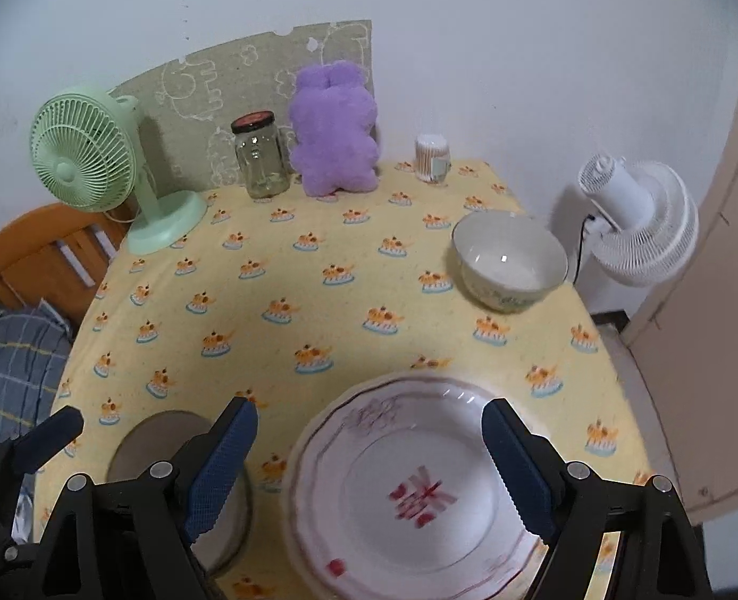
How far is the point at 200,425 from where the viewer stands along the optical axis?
194 mm

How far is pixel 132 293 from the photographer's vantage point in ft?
1.304

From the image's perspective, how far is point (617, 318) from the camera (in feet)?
3.690

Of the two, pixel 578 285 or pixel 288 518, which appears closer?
pixel 288 518

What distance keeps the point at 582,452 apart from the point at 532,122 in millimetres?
594

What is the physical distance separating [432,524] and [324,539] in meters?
0.078

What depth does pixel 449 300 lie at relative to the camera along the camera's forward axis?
1.170ft

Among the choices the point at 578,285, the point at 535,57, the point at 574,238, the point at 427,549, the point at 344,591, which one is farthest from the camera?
the point at 578,285

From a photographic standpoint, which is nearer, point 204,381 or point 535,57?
point 204,381

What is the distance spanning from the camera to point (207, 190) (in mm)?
580

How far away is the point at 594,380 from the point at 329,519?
0.286 metres

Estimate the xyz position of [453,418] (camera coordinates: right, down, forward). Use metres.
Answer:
(0.064, 0.089, 0.232)

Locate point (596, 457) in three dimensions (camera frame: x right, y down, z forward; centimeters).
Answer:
(21.3, 14.4, 22.5)

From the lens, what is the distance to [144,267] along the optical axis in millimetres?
434

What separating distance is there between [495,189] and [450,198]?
0.092 meters

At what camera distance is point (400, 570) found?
167 mm

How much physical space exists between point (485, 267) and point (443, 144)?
0.821 ft

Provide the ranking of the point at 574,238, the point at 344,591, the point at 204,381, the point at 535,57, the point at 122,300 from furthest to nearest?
the point at 574,238
the point at 535,57
the point at 122,300
the point at 204,381
the point at 344,591

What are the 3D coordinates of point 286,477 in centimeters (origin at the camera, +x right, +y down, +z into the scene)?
(-5.9, 12.6, 20.5)

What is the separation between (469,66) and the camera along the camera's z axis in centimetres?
45.0

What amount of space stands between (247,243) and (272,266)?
0.241 feet

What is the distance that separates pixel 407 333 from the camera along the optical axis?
0.331 m
